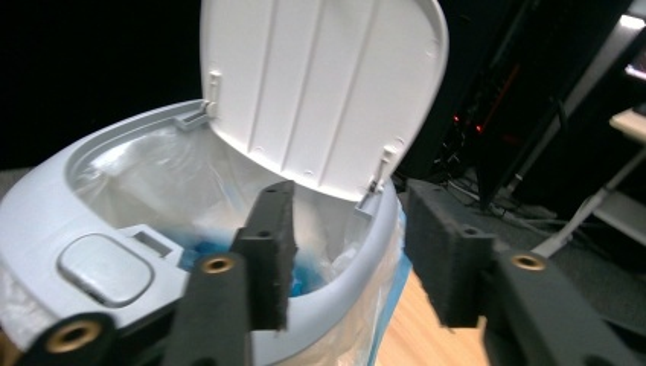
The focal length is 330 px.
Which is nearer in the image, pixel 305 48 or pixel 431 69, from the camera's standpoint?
pixel 431 69

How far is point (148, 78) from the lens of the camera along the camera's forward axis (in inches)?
42.34

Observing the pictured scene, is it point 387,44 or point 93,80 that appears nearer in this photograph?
point 387,44

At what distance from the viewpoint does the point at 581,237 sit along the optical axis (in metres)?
1.82

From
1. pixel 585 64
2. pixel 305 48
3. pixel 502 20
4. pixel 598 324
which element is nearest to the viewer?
pixel 598 324

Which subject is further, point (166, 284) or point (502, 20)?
point (502, 20)

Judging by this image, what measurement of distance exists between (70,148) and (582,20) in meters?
2.03

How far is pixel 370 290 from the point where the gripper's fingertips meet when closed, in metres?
0.09

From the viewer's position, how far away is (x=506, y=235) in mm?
1740

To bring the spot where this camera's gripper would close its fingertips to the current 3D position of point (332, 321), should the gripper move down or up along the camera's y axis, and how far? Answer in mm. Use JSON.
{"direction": "down", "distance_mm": 54}

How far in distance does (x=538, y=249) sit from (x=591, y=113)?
0.74 meters

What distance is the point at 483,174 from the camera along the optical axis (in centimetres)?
185.5

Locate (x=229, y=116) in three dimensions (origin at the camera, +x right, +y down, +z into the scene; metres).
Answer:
(-0.073, -0.052, 0.260)

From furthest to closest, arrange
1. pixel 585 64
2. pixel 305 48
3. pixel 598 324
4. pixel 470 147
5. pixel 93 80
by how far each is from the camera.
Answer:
pixel 470 147 > pixel 585 64 > pixel 93 80 > pixel 305 48 > pixel 598 324

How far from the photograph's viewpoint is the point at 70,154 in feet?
0.59

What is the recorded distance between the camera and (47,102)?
920 millimetres

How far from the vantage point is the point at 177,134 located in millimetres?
248

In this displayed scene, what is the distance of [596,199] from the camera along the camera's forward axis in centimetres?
155.8

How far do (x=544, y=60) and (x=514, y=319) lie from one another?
206.5cm

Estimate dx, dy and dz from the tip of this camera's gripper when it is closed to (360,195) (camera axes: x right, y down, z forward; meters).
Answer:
(0.018, 0.003, 0.124)

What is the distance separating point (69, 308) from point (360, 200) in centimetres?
16.8

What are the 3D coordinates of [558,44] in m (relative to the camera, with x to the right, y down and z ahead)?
(1.164, -0.679, 1.620)

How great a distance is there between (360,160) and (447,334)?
328 millimetres

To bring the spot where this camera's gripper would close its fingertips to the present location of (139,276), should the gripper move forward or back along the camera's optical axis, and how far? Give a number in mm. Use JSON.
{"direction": "forward", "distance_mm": 20}

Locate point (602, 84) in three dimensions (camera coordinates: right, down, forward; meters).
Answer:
(1.353, -0.474, 1.588)

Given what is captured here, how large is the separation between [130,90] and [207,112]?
975mm

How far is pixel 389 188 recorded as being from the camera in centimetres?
22.6
